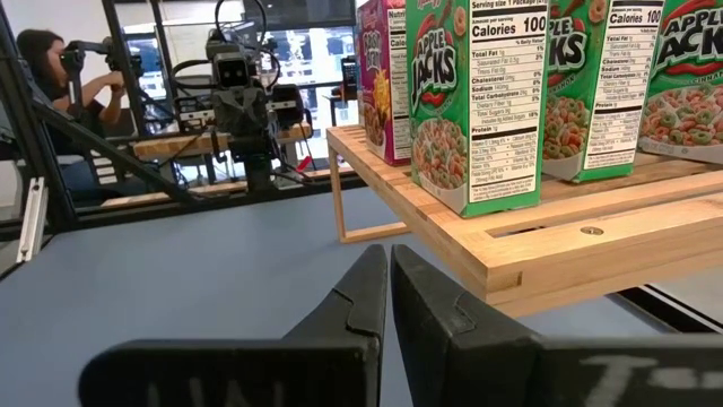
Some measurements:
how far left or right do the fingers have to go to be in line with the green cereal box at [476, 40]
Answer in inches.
right 1.5 in
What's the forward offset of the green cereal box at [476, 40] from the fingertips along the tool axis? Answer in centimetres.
6.9 cm
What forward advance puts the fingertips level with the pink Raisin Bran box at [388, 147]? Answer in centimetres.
17.4 cm
